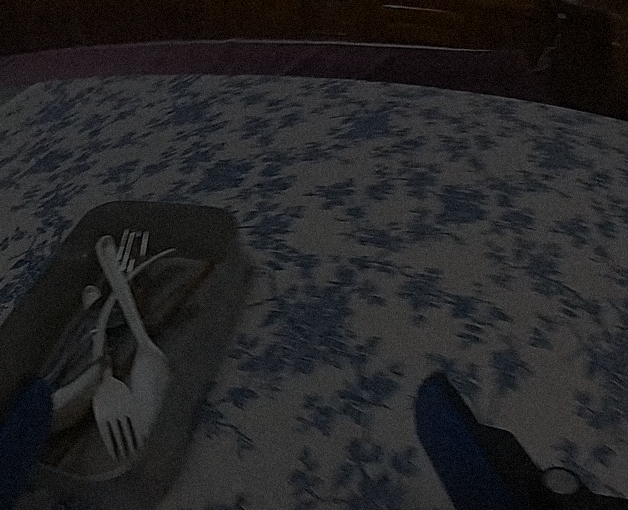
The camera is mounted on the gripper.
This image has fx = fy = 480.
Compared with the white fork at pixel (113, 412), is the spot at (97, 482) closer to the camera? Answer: Yes.
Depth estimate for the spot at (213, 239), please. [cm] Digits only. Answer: 35
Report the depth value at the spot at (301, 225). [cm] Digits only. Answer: 41
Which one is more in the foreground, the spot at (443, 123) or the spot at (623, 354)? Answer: spot at (623, 354)
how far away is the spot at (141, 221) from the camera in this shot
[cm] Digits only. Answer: 35
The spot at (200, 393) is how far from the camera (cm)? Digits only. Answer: 27
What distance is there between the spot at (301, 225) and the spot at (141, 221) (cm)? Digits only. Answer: 13
